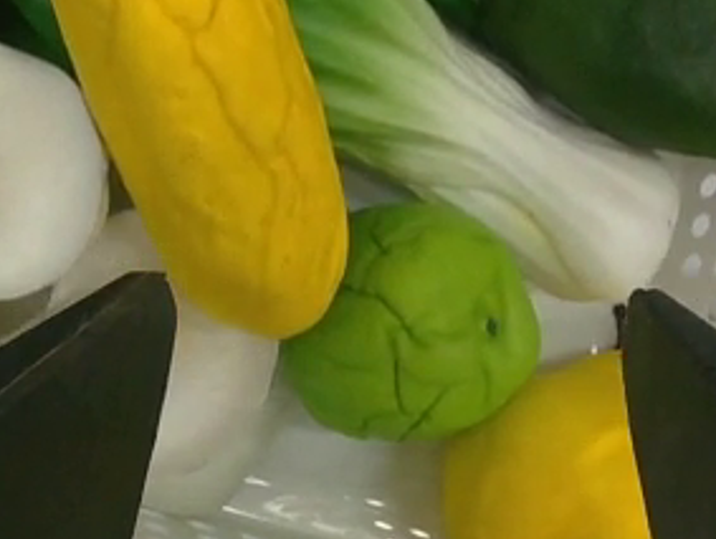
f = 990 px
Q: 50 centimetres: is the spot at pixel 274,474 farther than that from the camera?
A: No
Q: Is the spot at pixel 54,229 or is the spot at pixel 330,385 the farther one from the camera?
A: The spot at pixel 330,385
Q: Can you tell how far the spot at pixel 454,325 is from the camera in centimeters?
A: 25.1 centimetres
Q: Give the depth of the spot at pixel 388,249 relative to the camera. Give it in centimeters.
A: 25.4 centimetres
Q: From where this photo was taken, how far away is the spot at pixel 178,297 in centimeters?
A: 24.1 centimetres
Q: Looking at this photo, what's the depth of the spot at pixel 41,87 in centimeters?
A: 23.1 centimetres
